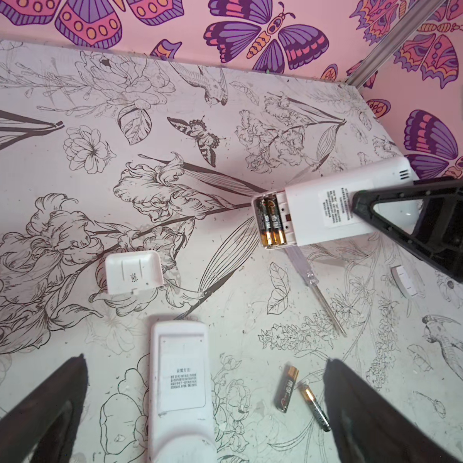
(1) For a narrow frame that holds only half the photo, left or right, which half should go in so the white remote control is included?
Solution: right
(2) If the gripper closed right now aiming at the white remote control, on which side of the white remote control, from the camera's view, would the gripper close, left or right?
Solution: left
